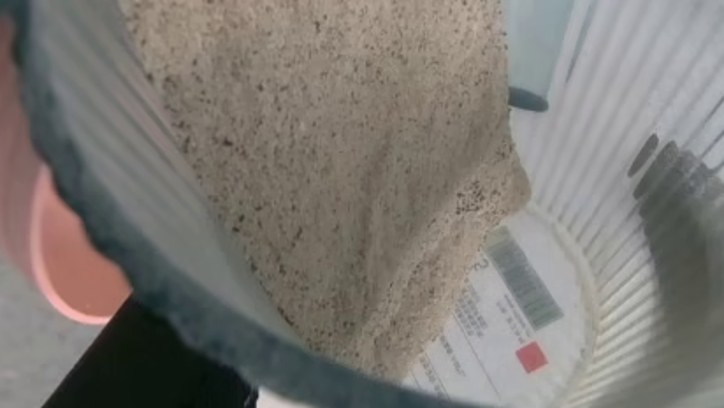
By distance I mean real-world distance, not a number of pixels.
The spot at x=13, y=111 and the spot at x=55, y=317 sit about 19.6 centimeters from each other.
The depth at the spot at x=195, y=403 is 7.9 centimeters.
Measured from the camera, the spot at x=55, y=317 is 31.6 centimeters away.
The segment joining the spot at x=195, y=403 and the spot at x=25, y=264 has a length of 11.9 centimeters.
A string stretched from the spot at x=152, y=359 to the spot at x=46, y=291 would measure 12.2 centimeters.
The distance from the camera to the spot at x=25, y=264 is 17.2 centimeters.
